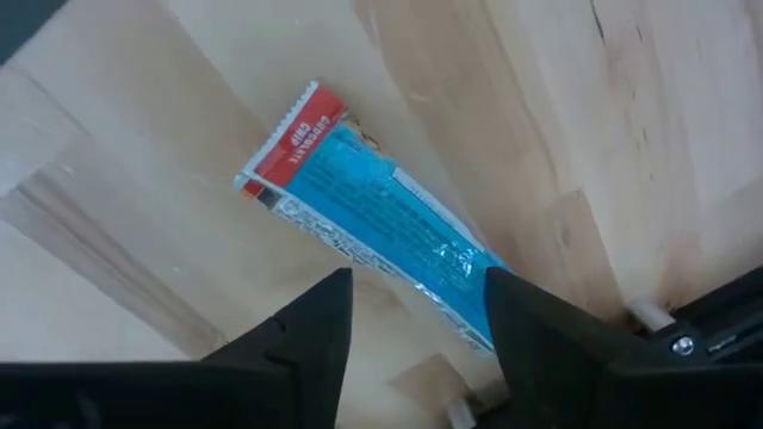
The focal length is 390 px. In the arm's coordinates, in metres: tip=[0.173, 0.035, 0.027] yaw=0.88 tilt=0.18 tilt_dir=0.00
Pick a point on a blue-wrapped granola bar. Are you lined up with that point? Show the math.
Blue-wrapped granola bar: pixel (371, 215)
Going straight down, the gripper lands at: (405, 231)
Gap right in the image: about -0.012 m
Gap up in the image: about 0.007 m
Image right, in the arm's axes = (cos(yaw), sin(yaw)) = (cos(0.88), sin(0.88)) = (0.637, 0.771)
Image up, in the arm's axes = (-sin(yaw), cos(yaw)) = (-0.771, 0.637)
Move = gap right * image right + gap up * image up = -0.012 * (0.637, 0.771) + 0.007 * (-0.771, 0.637) = (-0.013, -0.005) m
Goal = tip + move = (0.173, 0.035) + (-0.013, -0.005) = (0.160, 0.030) m
Distance to move = sqrt((-0.013)^2 + (-0.005)^2) = 0.014 m
Lined up (within 0.02 m)? 0.014 < 0.02, so yes
